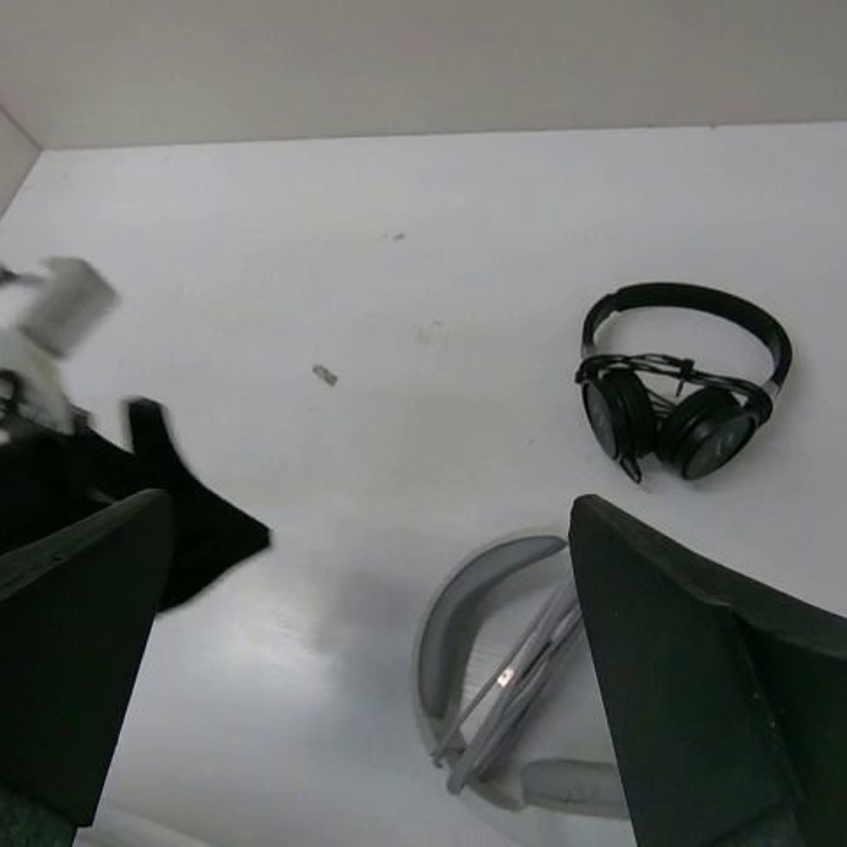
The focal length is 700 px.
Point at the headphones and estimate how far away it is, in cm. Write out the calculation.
Pixel: (699, 433)
Opposite edges: (577, 382), (782, 382)
Size in the image = 782 - 577 = 205 px
Real size ≈ 14.2 cm
Distance from the camera = focal length · real size / size in the image = 700 · 14.2 / 205 = 48.5 cm
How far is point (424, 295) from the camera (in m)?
0.661
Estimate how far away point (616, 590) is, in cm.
11.8
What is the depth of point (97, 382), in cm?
72.7
